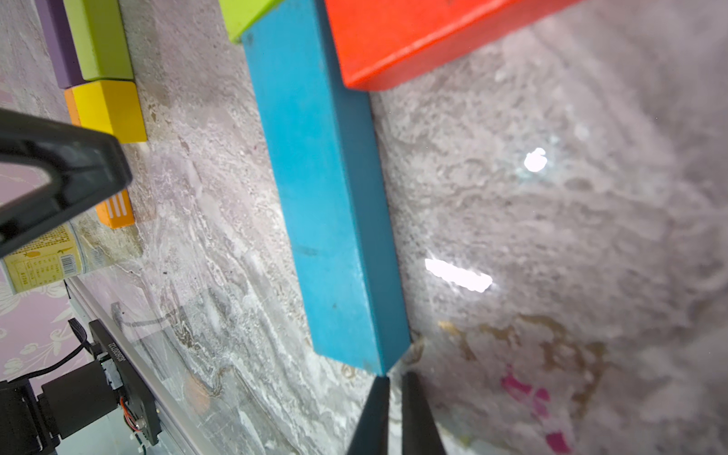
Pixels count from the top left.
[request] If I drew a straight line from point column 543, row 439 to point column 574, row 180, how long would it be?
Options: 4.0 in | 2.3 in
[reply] 2.3 in
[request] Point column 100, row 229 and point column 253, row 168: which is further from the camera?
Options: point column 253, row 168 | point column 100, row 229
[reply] point column 100, row 229
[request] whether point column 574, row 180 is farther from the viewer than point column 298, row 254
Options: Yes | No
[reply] No
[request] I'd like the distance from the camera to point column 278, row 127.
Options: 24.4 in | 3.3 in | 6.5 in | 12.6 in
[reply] 3.3 in
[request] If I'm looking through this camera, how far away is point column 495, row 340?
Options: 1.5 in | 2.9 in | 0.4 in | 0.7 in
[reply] 2.9 in
